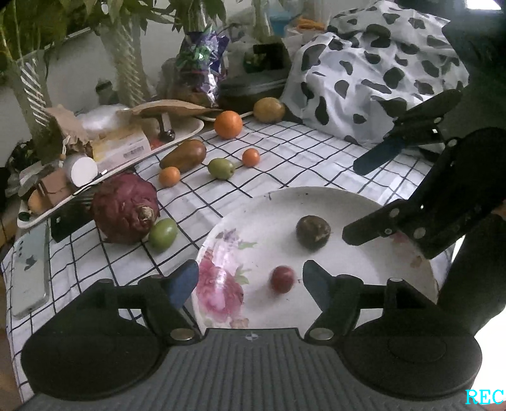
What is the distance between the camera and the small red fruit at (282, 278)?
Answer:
Roughly 0.181 metres from the viewpoint.
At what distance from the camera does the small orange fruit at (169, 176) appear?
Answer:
It's about 0.313 metres away.
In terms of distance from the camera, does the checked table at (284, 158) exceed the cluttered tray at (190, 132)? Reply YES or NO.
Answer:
NO.
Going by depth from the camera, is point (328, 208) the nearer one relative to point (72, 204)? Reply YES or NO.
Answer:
YES.
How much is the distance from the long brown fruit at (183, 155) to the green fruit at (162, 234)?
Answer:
Roughly 0.147 metres in a straight line.
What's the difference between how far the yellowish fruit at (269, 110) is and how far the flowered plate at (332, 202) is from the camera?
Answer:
About 0.198 metres.
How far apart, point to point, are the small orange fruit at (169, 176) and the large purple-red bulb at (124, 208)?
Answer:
approx 0.113 metres
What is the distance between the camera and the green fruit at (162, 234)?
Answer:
0.229 metres or so.
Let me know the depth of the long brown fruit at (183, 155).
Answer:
I'd say 0.330 metres.
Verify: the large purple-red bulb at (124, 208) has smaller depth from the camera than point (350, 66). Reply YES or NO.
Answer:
YES.
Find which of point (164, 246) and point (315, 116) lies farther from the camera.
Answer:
point (315, 116)
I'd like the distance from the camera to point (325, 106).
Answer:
Estimated at 0.401 metres.
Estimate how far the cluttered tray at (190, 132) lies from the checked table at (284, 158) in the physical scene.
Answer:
Roughly 0.209 metres.
